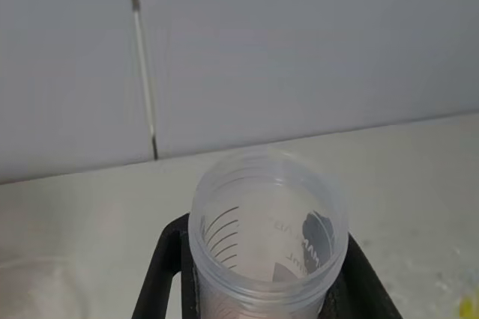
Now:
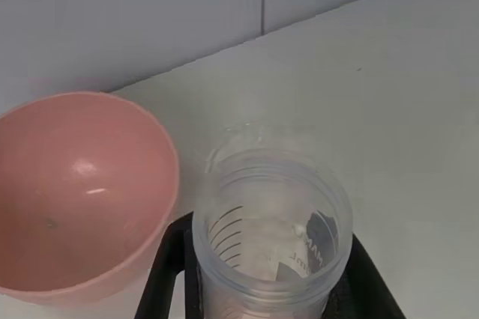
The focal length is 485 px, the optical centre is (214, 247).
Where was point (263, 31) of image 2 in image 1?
[157, 156]
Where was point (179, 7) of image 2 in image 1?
[58, 127]
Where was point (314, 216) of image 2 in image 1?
on the gripper
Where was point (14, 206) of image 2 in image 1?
out of view
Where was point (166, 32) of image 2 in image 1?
[47, 145]
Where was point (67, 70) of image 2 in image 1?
out of view
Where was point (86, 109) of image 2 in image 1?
out of view
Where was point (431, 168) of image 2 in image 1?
out of view
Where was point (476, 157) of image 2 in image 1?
out of view
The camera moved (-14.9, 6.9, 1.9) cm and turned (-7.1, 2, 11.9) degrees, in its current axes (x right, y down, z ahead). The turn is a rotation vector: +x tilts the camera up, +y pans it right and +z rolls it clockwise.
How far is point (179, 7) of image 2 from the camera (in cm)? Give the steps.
Match in image 1: (58, 127)
Lens distortion: small
Corrected for the turn = (58, 127) rotated by (7.1, -2, -11.9) degrees = (4, 98)
Shift in x = 4 - 179 = -175 px
Pixels from centre = 4 - 214 = -210 px
Depth = (focal length * move right - pixels from centre * move ahead) / shift = (485 * (-14.9) - (-210) * 1.9) / (-175) = (-7226.5 - (-399)) / (-175) = -6827.5 / (-175) = 39.0 cm
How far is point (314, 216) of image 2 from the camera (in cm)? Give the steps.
Match in image 1: it moves with the camera, so can't triangulate
Estimated depth ≈ 11.5 cm
